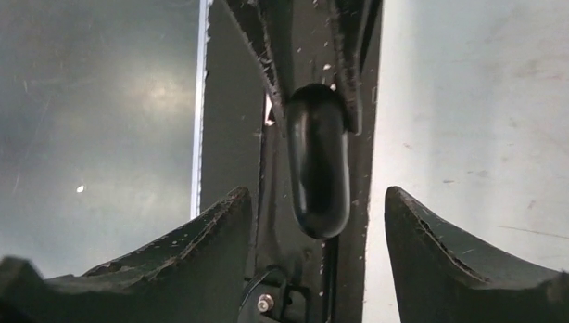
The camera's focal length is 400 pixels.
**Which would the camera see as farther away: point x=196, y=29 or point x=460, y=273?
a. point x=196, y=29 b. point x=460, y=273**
a

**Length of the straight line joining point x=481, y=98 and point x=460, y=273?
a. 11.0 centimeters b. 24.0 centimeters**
b

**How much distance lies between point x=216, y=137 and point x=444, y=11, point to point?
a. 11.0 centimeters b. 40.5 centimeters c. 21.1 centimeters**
c

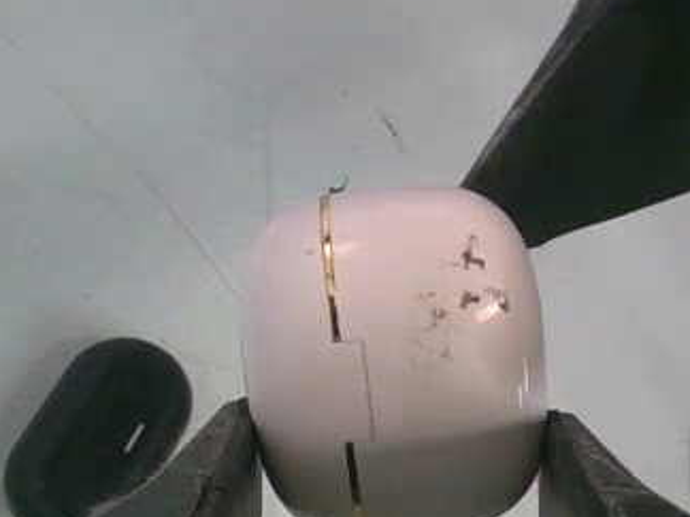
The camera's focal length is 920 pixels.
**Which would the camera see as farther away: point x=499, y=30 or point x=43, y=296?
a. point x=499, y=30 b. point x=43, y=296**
a

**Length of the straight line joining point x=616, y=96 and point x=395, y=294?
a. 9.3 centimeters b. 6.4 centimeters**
b

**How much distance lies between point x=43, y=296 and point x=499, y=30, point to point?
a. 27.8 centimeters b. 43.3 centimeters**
a

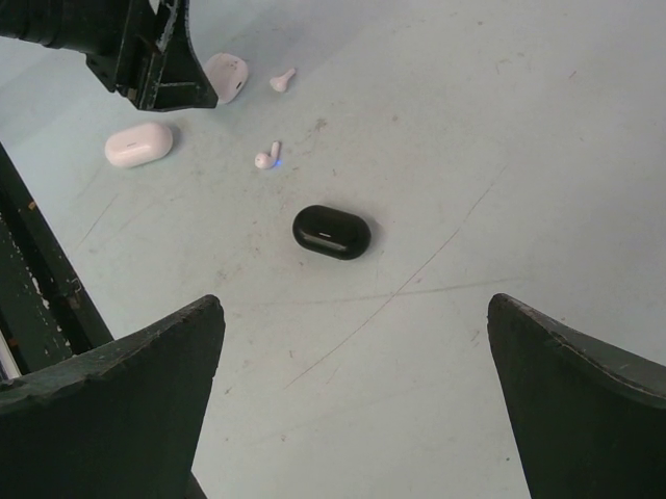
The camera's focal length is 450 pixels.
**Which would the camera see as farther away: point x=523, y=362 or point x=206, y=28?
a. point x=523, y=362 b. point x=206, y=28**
b

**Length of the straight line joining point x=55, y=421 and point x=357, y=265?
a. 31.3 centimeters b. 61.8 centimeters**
a

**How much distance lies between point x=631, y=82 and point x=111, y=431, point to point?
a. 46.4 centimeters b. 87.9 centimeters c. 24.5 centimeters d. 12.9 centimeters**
a

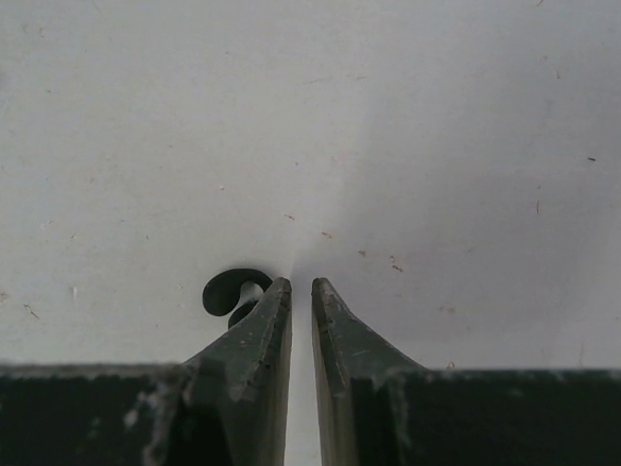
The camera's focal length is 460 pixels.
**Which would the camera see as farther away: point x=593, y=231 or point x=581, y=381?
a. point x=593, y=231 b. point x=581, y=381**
a

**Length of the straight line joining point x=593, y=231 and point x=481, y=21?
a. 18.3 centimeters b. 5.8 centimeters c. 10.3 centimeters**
c

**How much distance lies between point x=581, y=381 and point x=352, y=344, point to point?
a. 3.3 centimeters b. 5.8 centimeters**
b

